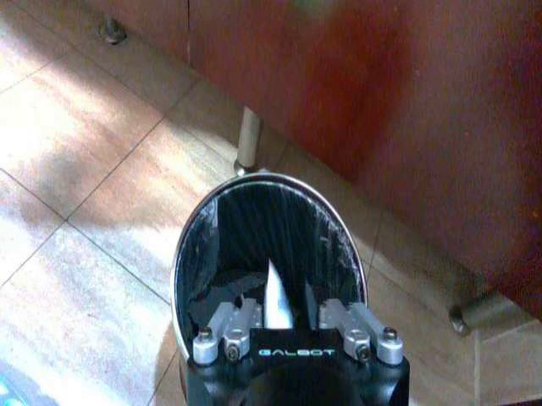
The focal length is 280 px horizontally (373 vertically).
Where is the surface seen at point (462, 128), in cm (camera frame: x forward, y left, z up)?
(36.9, -25.5, 8.2)

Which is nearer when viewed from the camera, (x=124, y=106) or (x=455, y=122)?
(x=455, y=122)

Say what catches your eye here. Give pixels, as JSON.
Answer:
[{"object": "white sachet", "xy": [277, 297]}, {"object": "trash bin", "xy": [190, 254]}]

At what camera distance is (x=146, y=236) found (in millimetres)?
580

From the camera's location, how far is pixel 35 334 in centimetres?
47.0

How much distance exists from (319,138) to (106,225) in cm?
45.5

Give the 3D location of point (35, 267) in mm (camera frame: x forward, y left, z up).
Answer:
(511, 444, -82)

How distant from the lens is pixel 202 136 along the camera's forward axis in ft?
2.362

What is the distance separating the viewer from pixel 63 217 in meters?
0.560

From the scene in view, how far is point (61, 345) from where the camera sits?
47.0 cm

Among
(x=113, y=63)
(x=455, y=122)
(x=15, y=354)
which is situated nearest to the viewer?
(x=455, y=122)

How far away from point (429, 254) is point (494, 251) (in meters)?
0.289

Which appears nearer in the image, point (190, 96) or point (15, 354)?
point (15, 354)

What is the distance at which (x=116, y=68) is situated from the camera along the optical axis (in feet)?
2.460

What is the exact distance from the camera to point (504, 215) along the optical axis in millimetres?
402

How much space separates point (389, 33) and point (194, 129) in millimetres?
514

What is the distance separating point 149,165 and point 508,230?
699 mm

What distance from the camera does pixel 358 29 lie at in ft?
1.207
